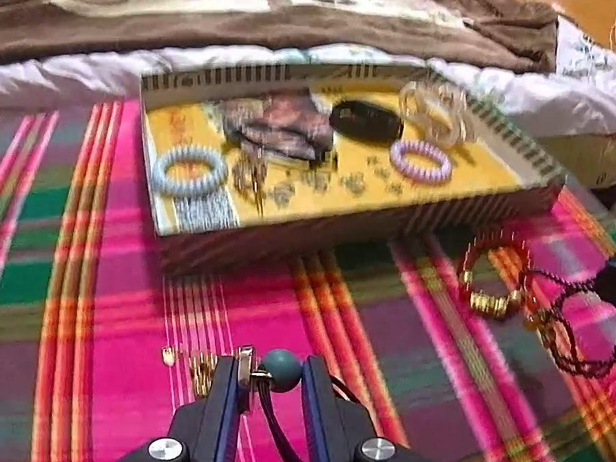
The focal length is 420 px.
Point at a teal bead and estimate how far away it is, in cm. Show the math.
Position in the image: (284, 367)
Edge pixels: (275, 349), (292, 388)
Size in pixels = √((292 - 275)² + (388 - 349)²) = 43 px
Actual size ≈ 1.3 cm
Depth = focal length · actual size / size in pixels = 420 · 1.3 / 43 = 12.7 cm
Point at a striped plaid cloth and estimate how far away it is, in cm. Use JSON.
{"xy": [44, 312], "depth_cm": 20.8}
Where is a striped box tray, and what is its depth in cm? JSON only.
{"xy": [508, 163], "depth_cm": 35.0}
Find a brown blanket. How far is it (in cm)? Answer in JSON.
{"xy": [113, 0], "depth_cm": 77.3}
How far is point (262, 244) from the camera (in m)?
0.232
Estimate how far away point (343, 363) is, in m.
0.203
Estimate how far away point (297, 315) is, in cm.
22.2
